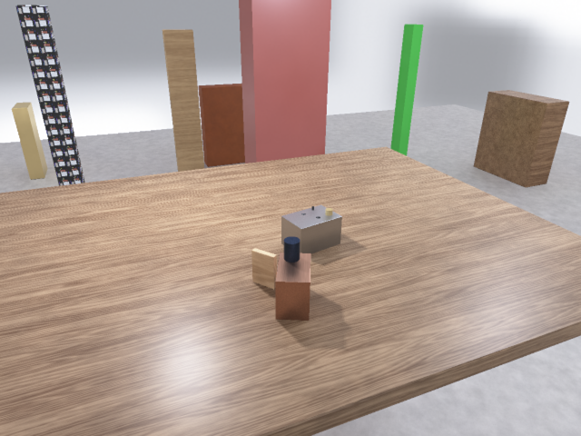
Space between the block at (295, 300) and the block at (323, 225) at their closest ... 99 mm
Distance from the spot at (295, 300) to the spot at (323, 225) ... 217 mm
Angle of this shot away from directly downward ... 65°
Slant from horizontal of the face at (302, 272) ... 0°
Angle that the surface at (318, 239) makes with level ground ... 90°
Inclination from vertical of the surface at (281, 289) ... 0°
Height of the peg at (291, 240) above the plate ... 32 mm
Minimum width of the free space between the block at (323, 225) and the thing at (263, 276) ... 103 mm
